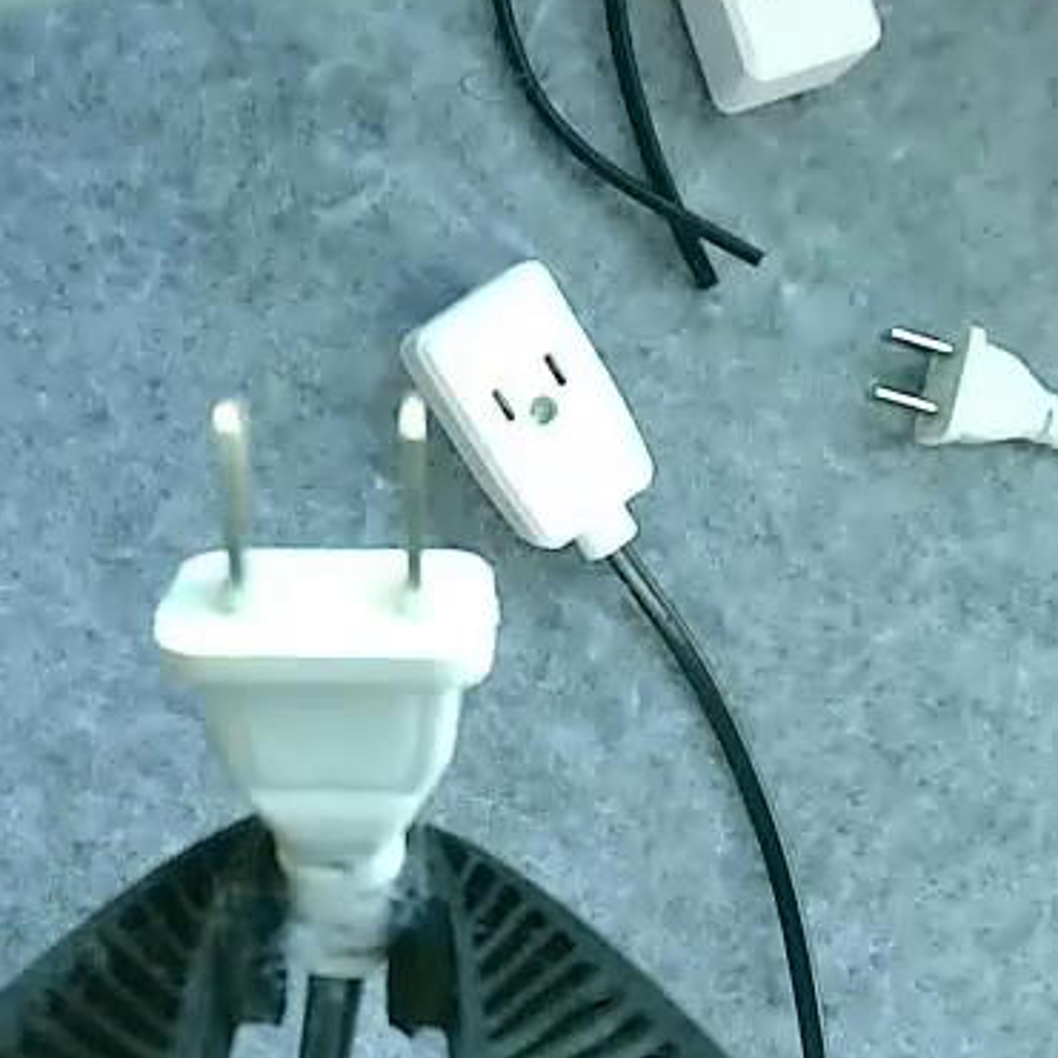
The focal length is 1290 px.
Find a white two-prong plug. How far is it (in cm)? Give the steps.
Position in the image: (327, 661)
Edges: (156, 623), (458, 712)
Size in the image = √((458 - 156)² + (712 - 623)²) = 315 px
Actual size ≈ 2.5 cm
Distance = focal length · actual size / size in the image = 1290 · 2.5 / 315 = 10.2 cm
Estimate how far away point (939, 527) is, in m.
0.269
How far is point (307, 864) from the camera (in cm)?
12.4
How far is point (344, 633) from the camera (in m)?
0.097
